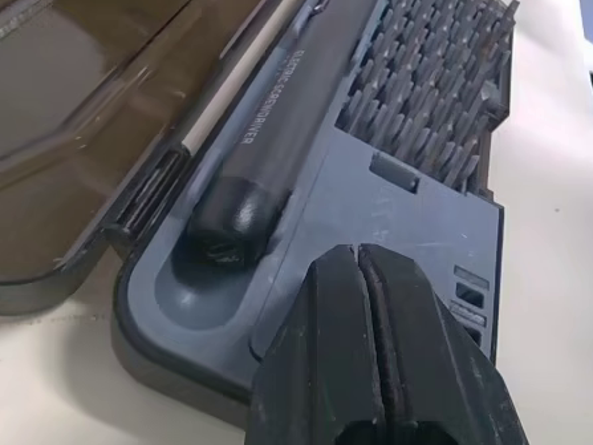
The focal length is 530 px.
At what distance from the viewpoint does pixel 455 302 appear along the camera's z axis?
0.116 metres

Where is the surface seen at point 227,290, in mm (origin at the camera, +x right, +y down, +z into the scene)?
(-13, 13, 99)

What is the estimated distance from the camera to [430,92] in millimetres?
146

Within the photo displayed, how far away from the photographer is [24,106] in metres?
0.115

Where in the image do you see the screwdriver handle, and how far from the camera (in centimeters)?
(288,108), 12.6 centimeters

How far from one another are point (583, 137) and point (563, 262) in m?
0.073

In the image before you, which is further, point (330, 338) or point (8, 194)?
point (8, 194)

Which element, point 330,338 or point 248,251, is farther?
point 248,251

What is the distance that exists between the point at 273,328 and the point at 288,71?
70 millimetres

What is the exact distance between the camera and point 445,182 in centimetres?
14.0

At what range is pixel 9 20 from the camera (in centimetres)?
12.9

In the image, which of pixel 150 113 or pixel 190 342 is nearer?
pixel 190 342

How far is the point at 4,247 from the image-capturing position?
96 millimetres

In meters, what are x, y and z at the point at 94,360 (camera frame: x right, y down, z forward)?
(-0.037, 0.025, 0.095)

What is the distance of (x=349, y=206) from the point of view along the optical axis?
120 mm

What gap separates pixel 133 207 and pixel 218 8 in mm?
85

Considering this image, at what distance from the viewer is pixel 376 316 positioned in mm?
69

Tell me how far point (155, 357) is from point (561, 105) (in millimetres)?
193
